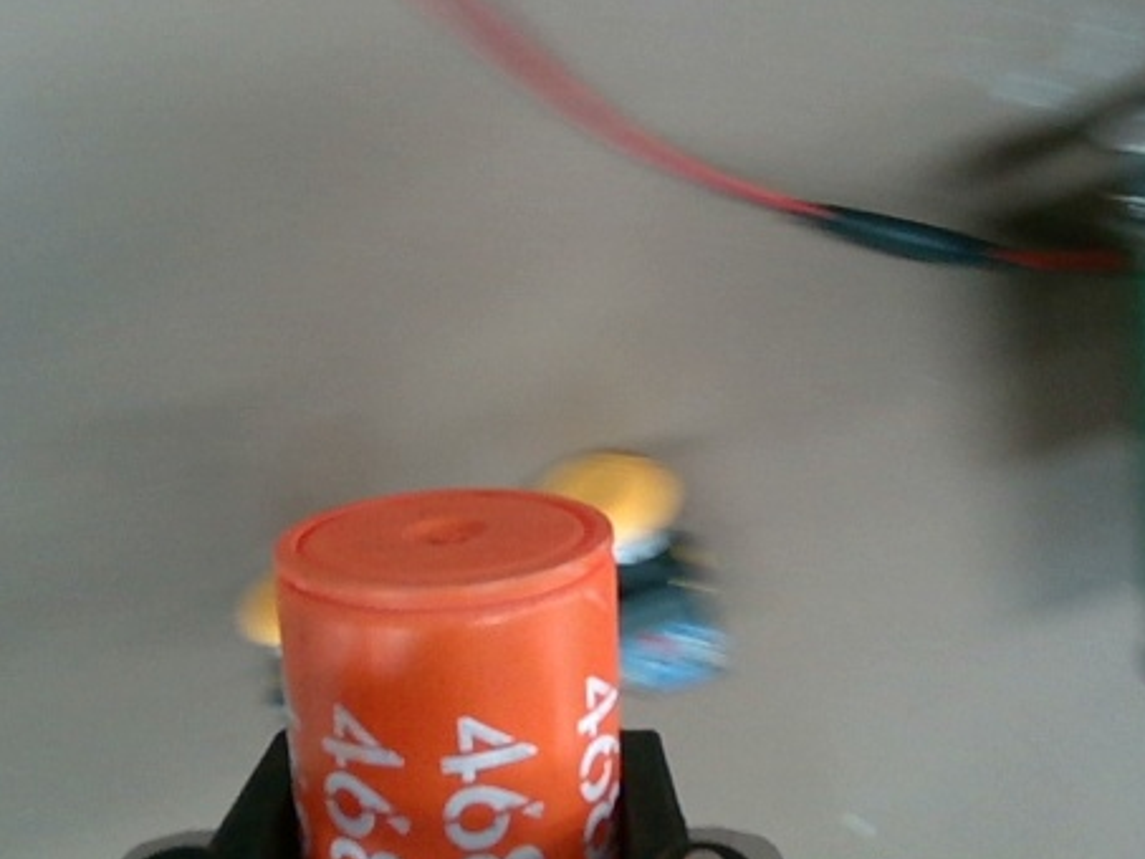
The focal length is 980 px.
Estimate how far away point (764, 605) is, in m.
0.351
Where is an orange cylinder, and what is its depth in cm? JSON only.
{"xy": [448, 615], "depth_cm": 11.2}
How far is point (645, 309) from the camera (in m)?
0.294
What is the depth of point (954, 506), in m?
0.336
